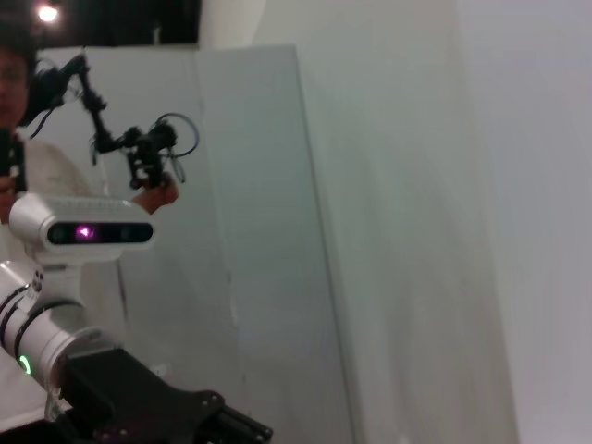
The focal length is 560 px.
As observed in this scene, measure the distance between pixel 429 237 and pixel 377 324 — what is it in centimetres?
42.0

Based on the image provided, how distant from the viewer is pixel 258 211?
1796mm

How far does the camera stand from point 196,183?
1771mm

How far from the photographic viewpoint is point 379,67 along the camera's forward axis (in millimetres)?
1197

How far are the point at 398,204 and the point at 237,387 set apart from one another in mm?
917

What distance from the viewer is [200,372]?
1.789 metres

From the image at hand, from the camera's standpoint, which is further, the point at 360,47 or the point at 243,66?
the point at 243,66

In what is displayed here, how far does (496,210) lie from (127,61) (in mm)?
1258

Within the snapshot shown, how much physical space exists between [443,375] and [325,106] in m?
0.799

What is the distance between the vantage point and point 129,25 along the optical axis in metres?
3.689

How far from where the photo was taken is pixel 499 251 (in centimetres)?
77.0

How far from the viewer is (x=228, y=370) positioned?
180.4 cm

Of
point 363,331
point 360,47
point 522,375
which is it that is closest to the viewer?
point 522,375

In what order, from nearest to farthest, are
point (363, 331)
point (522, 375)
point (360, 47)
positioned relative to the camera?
point (522, 375) < point (360, 47) < point (363, 331)

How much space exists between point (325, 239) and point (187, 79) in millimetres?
653

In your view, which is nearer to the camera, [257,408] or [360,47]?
[360,47]

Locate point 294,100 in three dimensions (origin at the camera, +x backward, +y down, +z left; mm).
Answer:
(-1777, -390, 24)

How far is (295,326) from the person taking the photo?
71.51 inches

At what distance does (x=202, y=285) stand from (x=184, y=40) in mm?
2433

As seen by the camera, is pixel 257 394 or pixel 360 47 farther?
pixel 257 394

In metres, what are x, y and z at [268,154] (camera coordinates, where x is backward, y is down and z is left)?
(-1.782, -0.218, 0.107)

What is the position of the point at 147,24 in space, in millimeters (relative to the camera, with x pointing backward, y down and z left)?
(-3699, -1303, 1013)

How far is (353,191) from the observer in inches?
57.68
